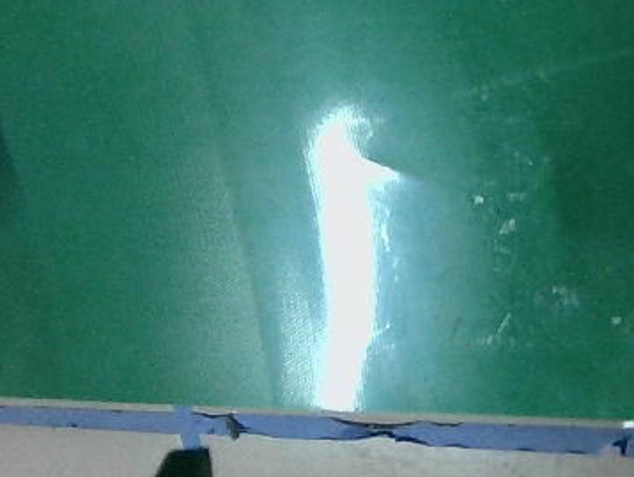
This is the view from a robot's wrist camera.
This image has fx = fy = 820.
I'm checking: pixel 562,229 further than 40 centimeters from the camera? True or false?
False

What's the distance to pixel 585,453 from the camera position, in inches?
10.6 inches

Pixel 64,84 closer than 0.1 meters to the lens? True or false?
False

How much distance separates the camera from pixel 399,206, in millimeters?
193 millimeters

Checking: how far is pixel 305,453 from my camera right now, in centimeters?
33.3 centimeters

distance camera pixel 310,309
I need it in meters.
0.215 meters

